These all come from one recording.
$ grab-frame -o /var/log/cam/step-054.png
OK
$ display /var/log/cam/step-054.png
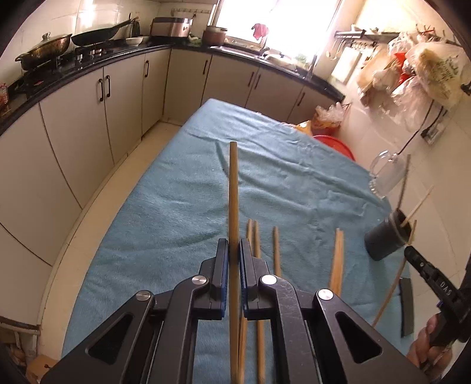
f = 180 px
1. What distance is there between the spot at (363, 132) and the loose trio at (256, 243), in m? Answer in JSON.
{"value_m": 1.061}
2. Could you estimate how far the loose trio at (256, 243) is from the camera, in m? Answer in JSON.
{"value_m": 0.245}
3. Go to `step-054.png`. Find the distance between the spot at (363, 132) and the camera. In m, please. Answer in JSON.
{"value_m": 0.861}
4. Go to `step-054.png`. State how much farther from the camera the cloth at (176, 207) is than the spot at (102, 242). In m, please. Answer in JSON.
{"value_m": 0.070}
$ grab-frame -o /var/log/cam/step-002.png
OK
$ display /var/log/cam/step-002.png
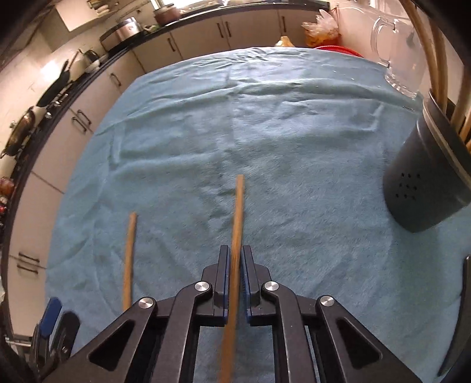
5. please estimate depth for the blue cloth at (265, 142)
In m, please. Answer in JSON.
{"value_m": 0.167}
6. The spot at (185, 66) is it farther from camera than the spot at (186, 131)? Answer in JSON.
{"value": true}
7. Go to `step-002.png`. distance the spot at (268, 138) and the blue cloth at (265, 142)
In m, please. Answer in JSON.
{"value_m": 0.006}
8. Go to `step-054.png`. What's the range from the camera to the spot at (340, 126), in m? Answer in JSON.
{"value_m": 1.132}
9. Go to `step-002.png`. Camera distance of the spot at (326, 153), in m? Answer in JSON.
{"value_m": 0.150}
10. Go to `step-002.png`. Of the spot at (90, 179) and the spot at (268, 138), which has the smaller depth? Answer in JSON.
{"value": "spot at (268, 138)"}
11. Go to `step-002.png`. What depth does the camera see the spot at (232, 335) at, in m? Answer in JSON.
{"value_m": 0.105}
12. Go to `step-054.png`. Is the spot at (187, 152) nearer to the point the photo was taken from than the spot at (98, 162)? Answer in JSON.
{"value": true}
